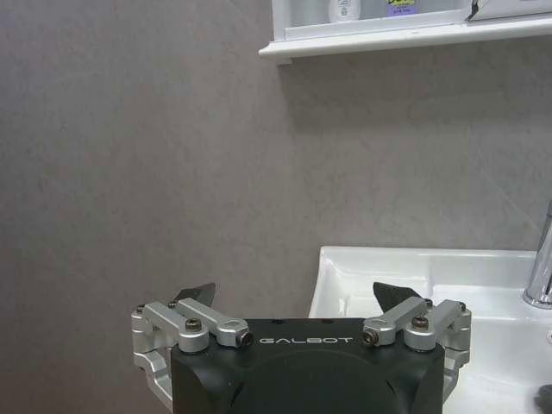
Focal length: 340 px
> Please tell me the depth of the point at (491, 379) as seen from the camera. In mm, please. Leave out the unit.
571
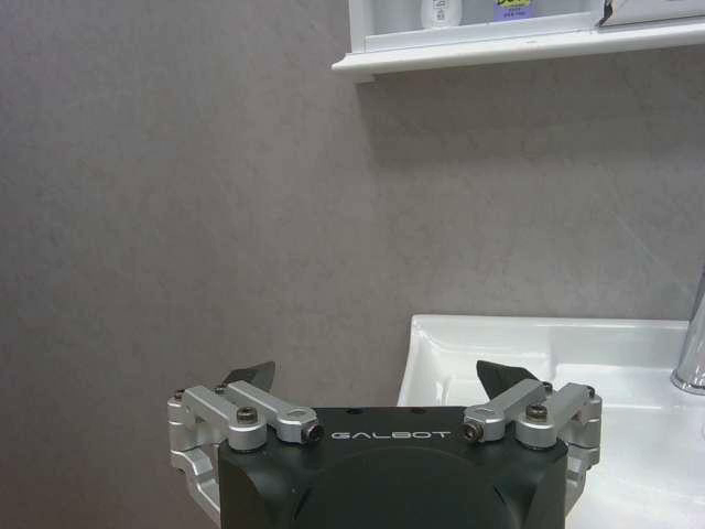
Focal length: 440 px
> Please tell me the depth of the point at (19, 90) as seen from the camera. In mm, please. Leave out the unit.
753
